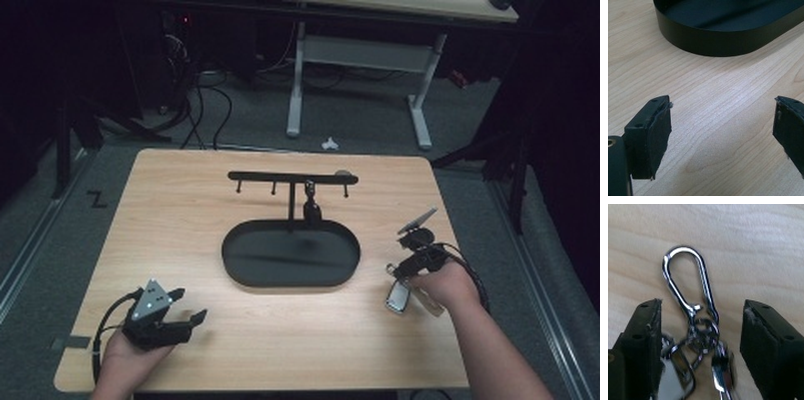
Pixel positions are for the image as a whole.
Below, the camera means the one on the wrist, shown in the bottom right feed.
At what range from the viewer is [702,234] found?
0.125 m

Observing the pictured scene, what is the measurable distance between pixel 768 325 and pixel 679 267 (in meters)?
0.060

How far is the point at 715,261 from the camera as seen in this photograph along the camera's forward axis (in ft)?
0.413

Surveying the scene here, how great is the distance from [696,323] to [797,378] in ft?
0.195

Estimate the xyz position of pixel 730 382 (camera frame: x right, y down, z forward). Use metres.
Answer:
(0.013, 0.043, 0.128)

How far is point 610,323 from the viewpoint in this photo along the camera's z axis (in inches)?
4.79

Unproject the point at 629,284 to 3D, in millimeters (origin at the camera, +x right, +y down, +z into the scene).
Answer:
(-40, -9, 122)

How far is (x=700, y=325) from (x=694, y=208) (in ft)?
0.194

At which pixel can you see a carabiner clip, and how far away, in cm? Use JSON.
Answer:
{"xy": [687, 278], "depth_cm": 12.5}

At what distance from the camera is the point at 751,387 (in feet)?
0.438

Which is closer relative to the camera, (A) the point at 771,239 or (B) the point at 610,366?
(B) the point at 610,366

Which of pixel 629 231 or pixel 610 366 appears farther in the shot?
pixel 629 231

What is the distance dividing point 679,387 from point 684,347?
20mm

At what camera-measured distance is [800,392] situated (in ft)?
0.244

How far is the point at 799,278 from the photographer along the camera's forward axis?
131 millimetres

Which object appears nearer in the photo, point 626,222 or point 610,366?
point 610,366

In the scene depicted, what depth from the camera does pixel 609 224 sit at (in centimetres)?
11.9

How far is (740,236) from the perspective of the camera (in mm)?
127
